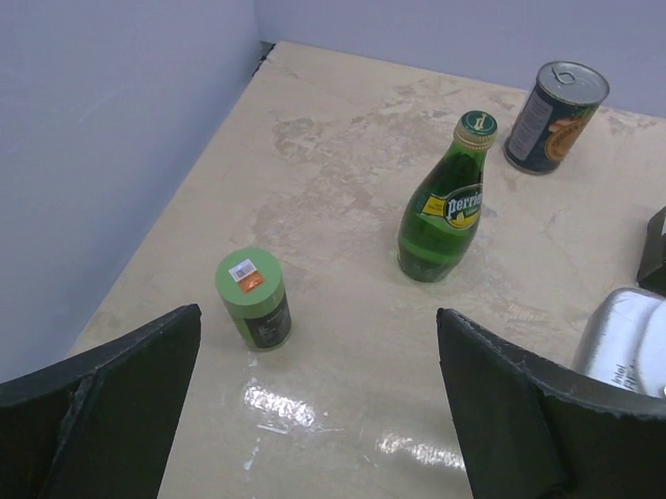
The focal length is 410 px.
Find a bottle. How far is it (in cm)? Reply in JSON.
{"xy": [440, 218], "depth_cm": 33.2}
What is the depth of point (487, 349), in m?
0.10
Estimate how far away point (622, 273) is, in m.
0.43
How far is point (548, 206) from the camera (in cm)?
47.7
